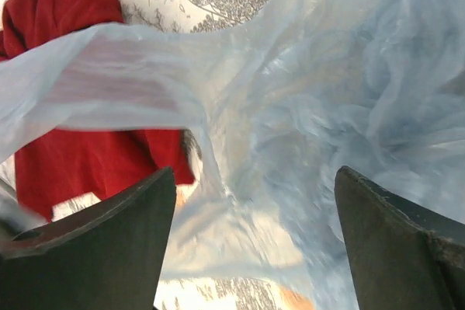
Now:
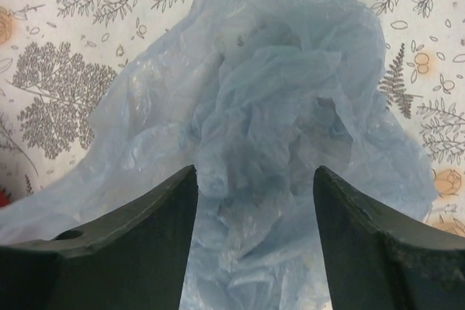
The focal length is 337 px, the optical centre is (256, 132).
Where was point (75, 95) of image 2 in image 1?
[241, 15]
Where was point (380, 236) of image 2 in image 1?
on the gripper
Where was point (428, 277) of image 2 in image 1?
on the gripper
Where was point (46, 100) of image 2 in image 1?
[216, 18]
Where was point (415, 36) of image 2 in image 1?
out of view
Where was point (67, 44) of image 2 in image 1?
out of view
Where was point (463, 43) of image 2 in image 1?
out of view
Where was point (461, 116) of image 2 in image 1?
out of view
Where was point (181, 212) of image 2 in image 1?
on the gripper
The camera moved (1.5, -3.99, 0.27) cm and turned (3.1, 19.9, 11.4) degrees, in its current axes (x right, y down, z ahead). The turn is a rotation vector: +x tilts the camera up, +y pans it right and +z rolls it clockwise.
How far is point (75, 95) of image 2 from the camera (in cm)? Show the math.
In image 1: (241, 15)
Lens distortion: small
Corrected for the turn = (241, 15) rotated by (-3.1, -19.9, -11.4) degrees = (95, 43)
Shift in y = 43 - 95 = -52 px
Pixels from centre = 43 - 132 = -89 px
Depth = (focal length × move down - pixels from centre × move ahead) / shift = (337 × (-3.99) - (-89) × 0.27) / (-52) = (-1344.63 - (-24.03)) / (-52) = -1320.6 / (-52) = 25.4 cm
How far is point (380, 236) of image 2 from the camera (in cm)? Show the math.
In image 1: it moves with the camera, so can't triangulate
Estimated depth ≈ 7.1 cm
